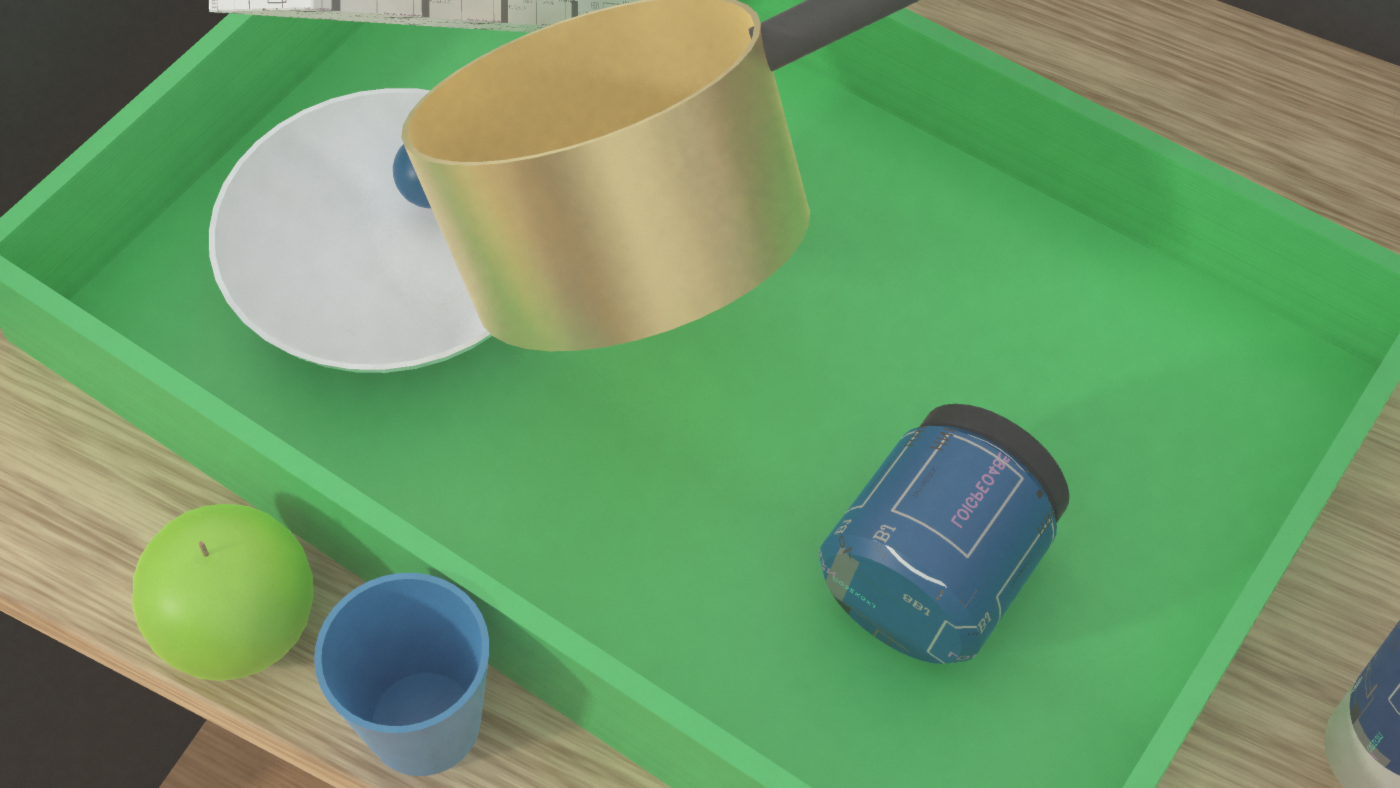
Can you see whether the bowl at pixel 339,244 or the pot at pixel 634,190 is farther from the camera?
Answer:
The bowl
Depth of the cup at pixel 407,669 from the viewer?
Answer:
88.4 centimeters
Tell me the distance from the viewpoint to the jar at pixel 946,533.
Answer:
83.5 centimeters
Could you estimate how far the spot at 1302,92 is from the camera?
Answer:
108.3 centimeters
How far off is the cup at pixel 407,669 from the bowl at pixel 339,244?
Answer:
25.1 centimeters
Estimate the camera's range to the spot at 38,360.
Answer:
98.4 centimeters
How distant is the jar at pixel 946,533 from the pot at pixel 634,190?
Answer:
20.1 centimeters
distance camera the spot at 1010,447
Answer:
86.3 centimeters
